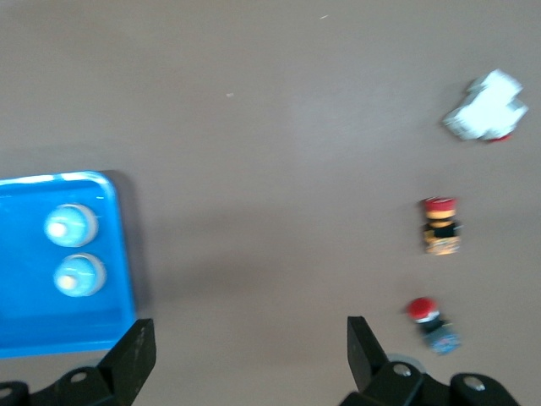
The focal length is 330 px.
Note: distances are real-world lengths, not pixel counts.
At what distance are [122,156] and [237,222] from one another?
0.637 feet

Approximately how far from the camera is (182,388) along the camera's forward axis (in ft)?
1.70

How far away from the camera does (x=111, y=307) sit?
0.50 m

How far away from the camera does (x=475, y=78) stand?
0.45m

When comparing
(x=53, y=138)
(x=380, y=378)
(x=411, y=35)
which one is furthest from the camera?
(x=53, y=138)

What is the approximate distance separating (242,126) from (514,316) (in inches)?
19.39

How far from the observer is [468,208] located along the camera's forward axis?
469 mm

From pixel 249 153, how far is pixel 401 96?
226mm

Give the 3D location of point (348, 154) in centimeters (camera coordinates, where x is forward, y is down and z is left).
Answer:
(46.6, -7.1, -10.8)

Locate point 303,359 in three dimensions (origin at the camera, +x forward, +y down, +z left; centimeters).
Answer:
(50.4, 23.9, -4.7)

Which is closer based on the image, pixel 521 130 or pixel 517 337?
pixel 521 130

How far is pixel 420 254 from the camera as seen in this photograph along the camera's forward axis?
1.570 ft

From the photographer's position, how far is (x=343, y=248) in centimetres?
48.1

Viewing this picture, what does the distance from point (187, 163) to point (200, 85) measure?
0.11 m

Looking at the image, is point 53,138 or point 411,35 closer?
point 411,35

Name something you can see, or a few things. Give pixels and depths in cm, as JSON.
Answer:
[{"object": "push button", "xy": [431, 324], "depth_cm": 46.7}, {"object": "tray", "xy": [25, 321], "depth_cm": 51.0}]

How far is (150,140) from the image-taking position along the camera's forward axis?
47.3cm

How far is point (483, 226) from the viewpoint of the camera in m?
0.47
